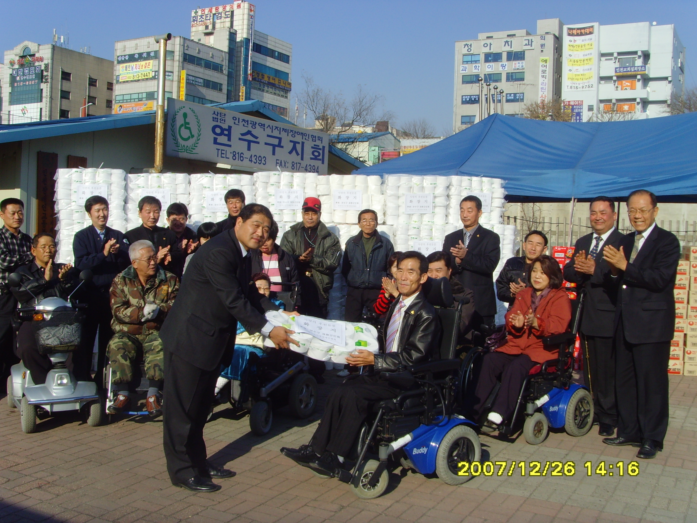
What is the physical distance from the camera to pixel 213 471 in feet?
13.9

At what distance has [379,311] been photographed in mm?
5223

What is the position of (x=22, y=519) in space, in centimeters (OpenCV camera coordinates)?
(-189, 149, 354)

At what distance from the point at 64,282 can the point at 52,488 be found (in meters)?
2.23

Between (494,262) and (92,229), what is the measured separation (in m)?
4.12

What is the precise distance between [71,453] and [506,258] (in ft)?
17.8

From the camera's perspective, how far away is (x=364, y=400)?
3.89 metres

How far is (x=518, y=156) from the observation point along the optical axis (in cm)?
980

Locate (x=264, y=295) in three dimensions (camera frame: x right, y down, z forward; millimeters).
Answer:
(-716, 289, 5227)

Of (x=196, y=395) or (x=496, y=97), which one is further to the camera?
(x=496, y=97)

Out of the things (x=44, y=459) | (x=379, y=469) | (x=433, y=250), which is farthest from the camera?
(x=433, y=250)

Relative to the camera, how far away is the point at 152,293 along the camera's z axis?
5496 millimetres

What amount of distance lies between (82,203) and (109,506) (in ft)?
16.6

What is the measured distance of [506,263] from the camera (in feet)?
20.3

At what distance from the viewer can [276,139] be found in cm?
1267

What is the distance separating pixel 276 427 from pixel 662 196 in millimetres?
6490

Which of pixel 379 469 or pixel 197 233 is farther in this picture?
pixel 197 233

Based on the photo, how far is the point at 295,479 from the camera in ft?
14.0

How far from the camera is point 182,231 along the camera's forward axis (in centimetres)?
705

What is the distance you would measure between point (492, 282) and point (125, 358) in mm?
3620

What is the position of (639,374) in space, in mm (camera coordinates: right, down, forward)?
(2303, 891, 4824)

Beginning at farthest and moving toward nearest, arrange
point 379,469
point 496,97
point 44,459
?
point 496,97, point 44,459, point 379,469

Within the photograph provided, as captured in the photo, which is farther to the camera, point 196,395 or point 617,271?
point 617,271
